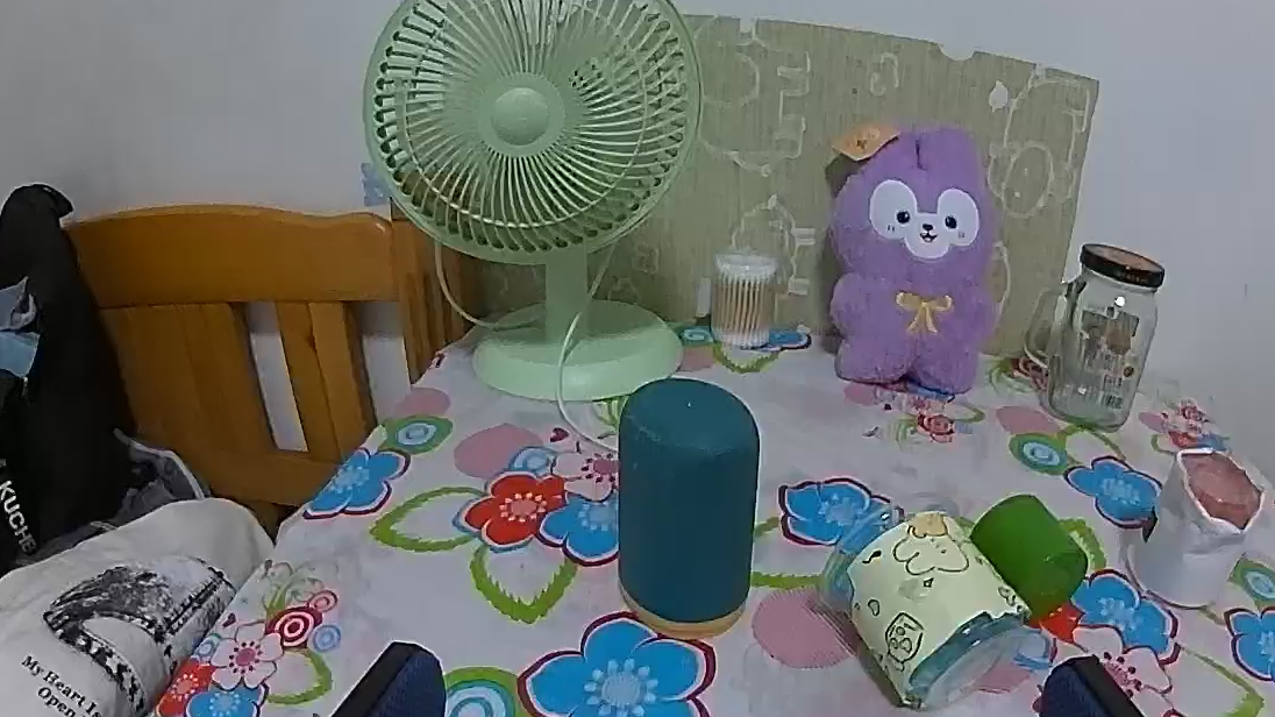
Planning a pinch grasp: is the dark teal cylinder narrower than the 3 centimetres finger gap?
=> No
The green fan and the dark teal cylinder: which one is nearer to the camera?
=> The dark teal cylinder, it seems.
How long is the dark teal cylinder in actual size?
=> Best guess, 11.6 centimetres.
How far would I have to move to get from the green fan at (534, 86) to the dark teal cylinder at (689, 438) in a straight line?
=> approx 24.1 centimetres
